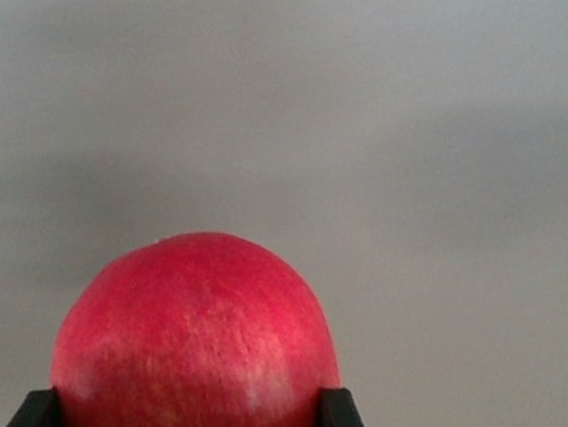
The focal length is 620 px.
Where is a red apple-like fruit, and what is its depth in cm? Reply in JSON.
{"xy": [192, 365], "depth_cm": 13.6}
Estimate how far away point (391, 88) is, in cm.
30.5
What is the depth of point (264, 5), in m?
0.297
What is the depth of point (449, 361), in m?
0.358
